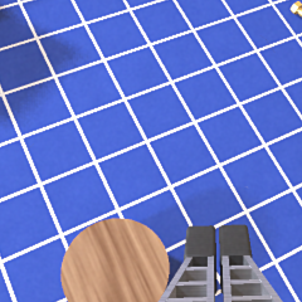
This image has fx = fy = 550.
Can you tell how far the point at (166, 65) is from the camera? It's roughly 338 millimetres from the lens.
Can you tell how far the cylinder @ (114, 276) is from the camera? It's roughly 254 millimetres from the lens.
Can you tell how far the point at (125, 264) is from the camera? It's roughly 256 millimetres from the lens.
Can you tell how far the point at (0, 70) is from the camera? It's roughly 332 millimetres from the lens.
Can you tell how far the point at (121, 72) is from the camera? It's roughly 335 millimetres from the lens.
